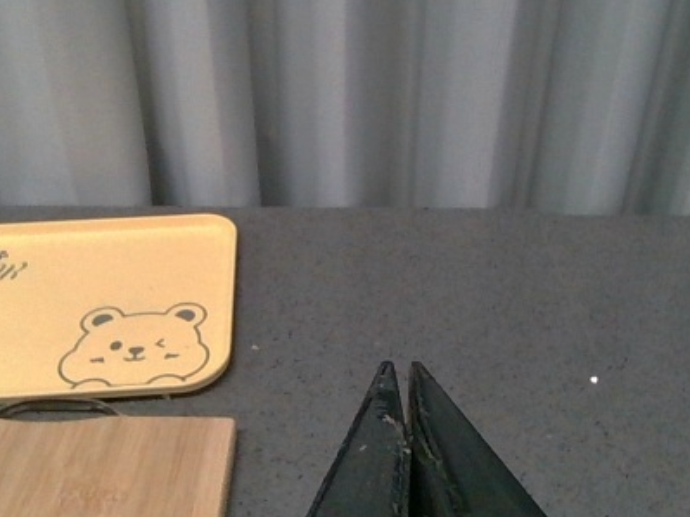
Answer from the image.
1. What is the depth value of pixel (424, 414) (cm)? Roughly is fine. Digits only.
9
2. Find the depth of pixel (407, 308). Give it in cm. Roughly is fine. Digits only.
55
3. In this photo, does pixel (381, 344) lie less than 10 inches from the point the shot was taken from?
No.
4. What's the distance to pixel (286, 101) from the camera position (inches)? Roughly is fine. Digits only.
27
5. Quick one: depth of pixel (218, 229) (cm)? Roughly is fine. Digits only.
64
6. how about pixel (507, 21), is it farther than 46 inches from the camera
No.
